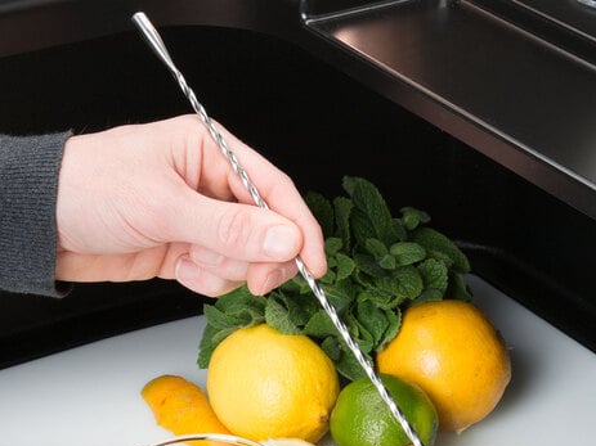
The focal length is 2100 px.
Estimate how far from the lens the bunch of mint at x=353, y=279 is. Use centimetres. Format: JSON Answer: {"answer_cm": 113.2}
